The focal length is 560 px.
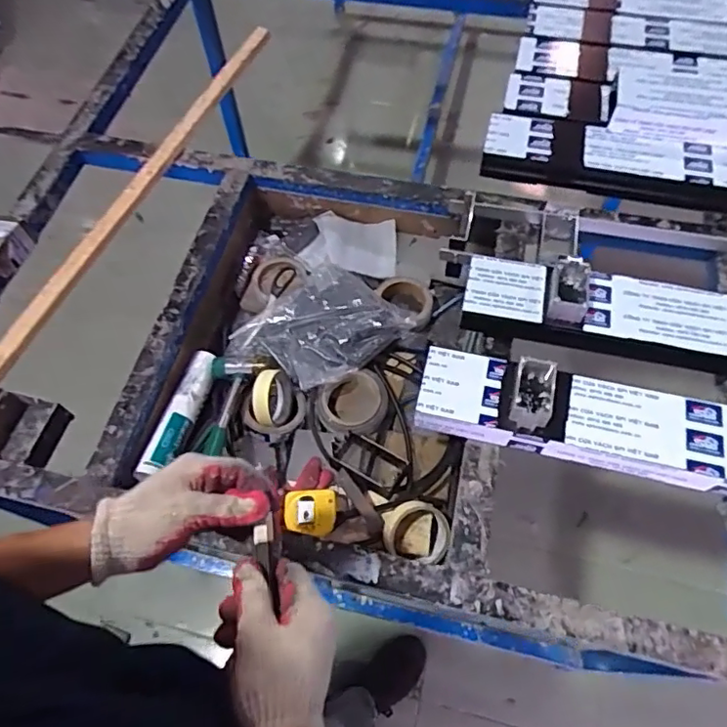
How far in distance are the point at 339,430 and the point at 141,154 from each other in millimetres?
656

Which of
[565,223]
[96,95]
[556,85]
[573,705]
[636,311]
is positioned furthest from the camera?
[573,705]

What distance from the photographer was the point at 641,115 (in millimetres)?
916

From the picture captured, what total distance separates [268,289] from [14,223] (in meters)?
0.406

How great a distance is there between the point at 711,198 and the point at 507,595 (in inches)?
28.03

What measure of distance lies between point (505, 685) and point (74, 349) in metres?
1.396

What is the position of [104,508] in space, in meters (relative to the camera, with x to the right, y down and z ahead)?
(-0.211, 0.118, 0.456)

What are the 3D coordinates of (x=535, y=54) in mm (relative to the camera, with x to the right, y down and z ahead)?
(321, -576, 1043)

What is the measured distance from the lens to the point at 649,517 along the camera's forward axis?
55.26 inches

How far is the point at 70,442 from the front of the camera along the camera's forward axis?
148.3cm

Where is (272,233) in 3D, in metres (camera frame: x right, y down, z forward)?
(-0.172, -0.245, 1.053)

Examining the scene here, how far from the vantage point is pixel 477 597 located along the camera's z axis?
0.654 m

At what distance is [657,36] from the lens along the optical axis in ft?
3.487

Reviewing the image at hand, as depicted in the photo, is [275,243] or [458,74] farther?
[458,74]

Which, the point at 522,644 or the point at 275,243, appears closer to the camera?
the point at 275,243

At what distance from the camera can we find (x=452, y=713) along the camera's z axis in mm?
1295

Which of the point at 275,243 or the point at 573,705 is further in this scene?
the point at 573,705

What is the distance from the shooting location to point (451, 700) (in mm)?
1305

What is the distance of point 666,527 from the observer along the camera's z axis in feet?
4.562

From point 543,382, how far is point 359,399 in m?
0.282

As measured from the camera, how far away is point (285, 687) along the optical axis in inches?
15.79

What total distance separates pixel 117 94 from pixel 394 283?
72.4 cm

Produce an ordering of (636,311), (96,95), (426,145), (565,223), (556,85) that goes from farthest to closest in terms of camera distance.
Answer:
(426,145), (96,95), (556,85), (565,223), (636,311)
